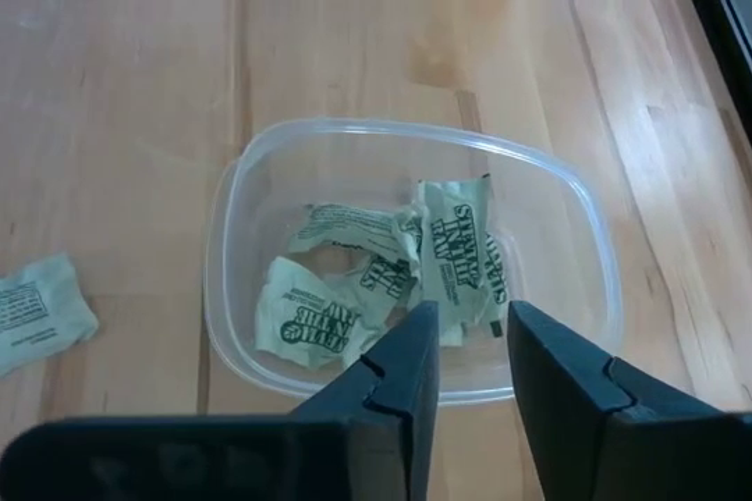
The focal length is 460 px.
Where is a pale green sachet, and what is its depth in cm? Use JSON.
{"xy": [308, 319], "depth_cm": 16.4}
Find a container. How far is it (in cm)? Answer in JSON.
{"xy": [354, 162], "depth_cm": 20.8}
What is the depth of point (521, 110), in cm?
25.9
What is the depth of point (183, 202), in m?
0.174
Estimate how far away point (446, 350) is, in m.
0.189
